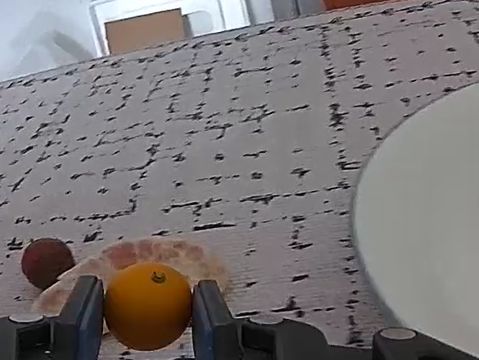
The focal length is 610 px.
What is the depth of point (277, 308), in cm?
22.8
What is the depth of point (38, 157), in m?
0.420
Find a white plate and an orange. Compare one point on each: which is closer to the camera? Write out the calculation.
White plate: at (450, 268), depth ≈ 20.5 cm
Orange: at (150, 298), depth ≈ 12.5 cm
Compare the depths: 12.5 < 20.5
Closer: orange
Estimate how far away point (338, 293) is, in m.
0.226
